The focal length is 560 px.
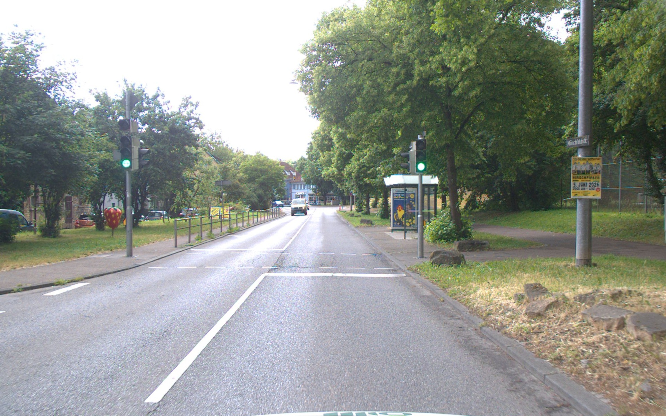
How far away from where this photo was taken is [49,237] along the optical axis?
22.0m

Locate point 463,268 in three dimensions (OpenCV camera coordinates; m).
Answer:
(2.76, 1.34, 12.36)

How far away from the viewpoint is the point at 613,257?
1336cm

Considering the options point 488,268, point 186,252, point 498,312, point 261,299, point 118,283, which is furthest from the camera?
point 186,252

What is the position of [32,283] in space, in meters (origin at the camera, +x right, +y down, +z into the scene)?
(-6.04, 1.48, 11.07)

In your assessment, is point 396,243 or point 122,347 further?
point 396,243

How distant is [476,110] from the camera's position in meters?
21.6

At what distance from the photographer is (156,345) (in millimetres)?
6275

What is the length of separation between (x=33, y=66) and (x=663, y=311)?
2053cm

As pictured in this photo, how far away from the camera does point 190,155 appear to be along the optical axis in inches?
1223

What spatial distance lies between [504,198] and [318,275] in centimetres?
3548

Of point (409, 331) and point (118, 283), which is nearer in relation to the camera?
point (409, 331)

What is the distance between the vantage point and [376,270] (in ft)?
44.4

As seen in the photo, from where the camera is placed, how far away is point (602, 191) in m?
11.9

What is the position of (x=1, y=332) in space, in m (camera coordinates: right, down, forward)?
(-4.25, 1.53, 7.06)

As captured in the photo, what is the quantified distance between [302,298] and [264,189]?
6548 cm

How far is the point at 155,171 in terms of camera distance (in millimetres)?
27850

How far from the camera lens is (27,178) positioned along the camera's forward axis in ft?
59.9

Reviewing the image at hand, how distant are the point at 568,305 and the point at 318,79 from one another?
1343 cm

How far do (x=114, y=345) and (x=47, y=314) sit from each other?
8.74ft

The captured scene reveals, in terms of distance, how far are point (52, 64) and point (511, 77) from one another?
1651 centimetres

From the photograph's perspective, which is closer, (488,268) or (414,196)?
(488,268)

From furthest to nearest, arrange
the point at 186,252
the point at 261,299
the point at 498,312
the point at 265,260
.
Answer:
the point at 186,252 > the point at 265,260 > the point at 261,299 > the point at 498,312
